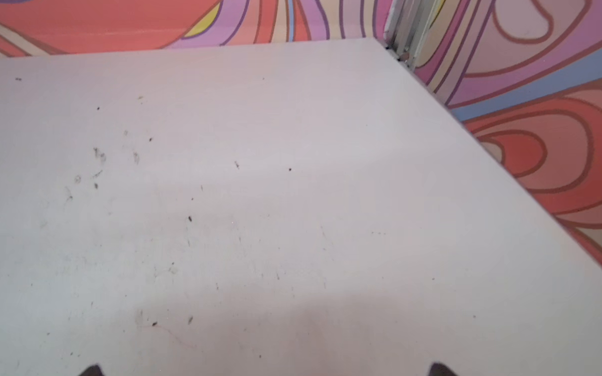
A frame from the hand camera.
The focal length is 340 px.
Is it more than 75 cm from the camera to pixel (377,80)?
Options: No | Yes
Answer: No
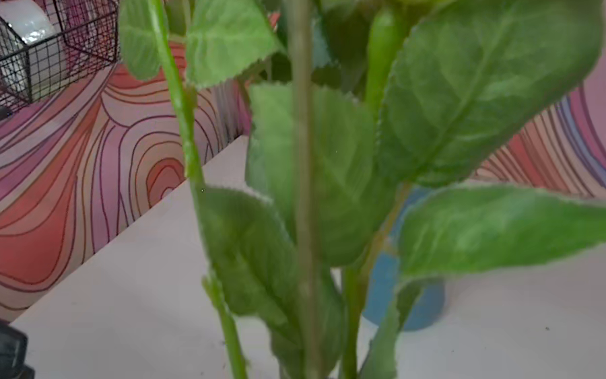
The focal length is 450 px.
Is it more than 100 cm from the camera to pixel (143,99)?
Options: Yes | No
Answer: No
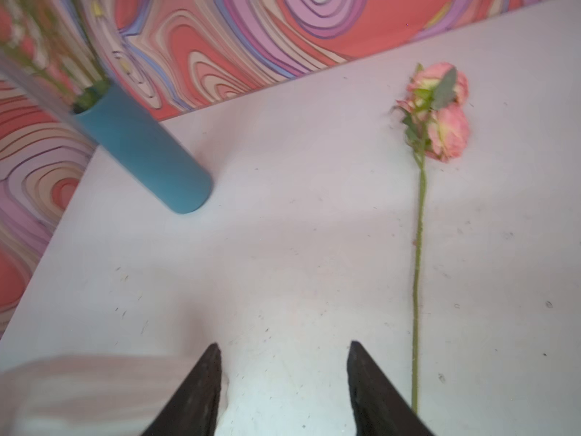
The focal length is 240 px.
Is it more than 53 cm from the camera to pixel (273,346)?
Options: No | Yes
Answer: No
